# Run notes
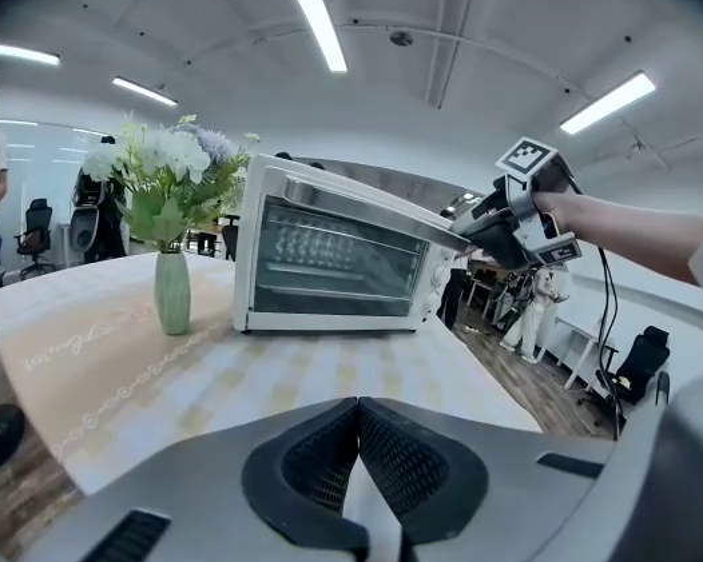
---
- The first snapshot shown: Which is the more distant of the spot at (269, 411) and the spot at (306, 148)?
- the spot at (306, 148)
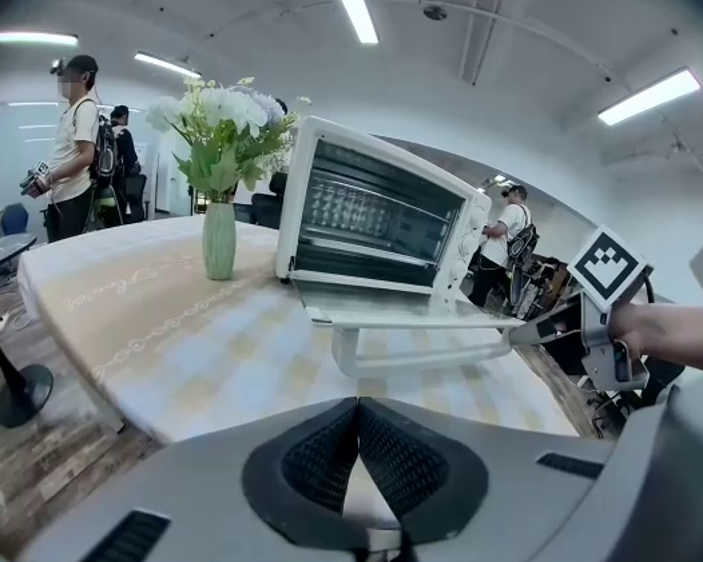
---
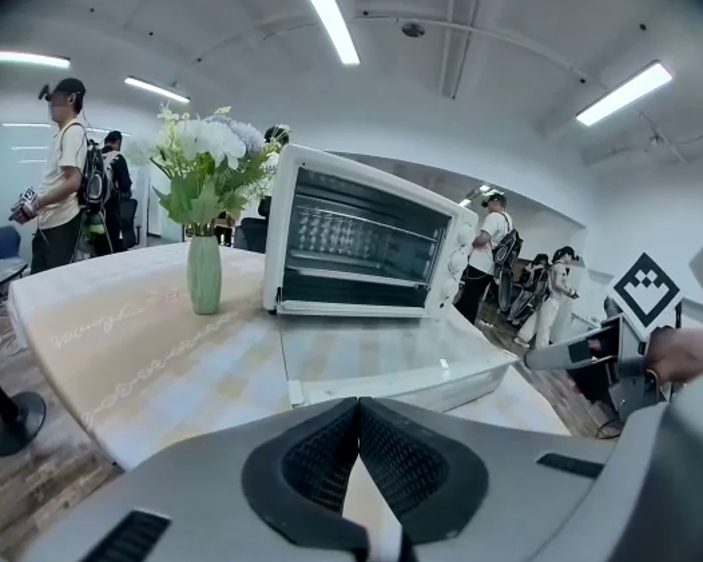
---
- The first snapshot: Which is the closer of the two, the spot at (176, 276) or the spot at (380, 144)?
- the spot at (176, 276)
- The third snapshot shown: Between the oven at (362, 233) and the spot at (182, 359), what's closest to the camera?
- the spot at (182, 359)
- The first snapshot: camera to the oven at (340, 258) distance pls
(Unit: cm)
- roughly 34.5 centimeters
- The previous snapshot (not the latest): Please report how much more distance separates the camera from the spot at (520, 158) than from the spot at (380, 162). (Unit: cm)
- roughly 234.9 centimeters
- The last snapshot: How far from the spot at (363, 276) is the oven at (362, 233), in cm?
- roughly 8.1 centimeters
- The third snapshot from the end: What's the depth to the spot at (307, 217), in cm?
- roughly 29.7 centimeters
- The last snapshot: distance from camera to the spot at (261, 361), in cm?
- roughly 23.5 centimeters
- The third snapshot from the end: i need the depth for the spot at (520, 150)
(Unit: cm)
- roughly 20.2 centimeters
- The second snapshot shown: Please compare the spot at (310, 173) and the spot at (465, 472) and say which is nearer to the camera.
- the spot at (465, 472)
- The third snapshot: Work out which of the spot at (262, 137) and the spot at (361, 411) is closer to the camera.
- the spot at (361, 411)
